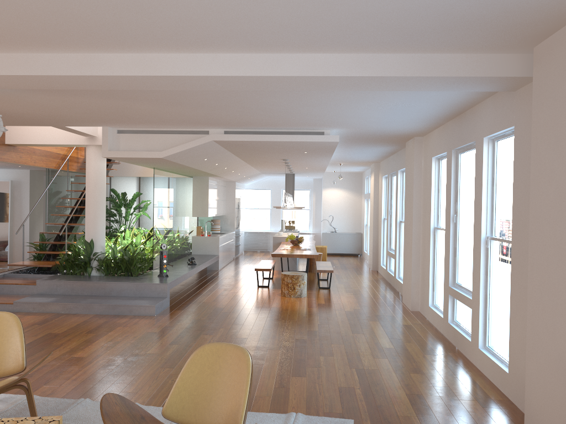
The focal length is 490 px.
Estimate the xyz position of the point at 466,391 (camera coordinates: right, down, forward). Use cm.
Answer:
(163, 159, 434)

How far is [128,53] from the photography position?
3.86m

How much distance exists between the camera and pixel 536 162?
137 inches

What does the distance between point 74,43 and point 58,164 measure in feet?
23.4

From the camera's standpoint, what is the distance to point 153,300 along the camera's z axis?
7.34m

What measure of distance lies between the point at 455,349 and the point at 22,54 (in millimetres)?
5225

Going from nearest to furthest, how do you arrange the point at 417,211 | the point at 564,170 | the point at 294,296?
the point at 564,170
the point at 417,211
the point at 294,296

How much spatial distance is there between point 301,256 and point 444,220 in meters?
3.12

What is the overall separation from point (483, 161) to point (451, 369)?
211 cm

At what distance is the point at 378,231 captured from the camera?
12261 mm

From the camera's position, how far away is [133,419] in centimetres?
276

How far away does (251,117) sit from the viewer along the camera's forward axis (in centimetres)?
614

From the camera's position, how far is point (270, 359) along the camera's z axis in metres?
5.14

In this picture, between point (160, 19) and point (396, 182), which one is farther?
point (396, 182)

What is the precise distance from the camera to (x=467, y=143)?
5.41m

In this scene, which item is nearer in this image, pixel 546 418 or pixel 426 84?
pixel 546 418

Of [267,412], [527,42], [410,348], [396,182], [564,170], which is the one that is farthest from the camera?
[396,182]

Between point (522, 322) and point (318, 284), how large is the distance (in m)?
6.19

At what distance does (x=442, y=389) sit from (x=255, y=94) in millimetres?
3250

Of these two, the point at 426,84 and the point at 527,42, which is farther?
the point at 426,84

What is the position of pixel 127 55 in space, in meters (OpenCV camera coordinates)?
(-1.23, -1.24, 3.87)

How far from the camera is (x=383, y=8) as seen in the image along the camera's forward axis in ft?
9.51

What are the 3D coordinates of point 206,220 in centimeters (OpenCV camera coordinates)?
(-213, 24, 1364)
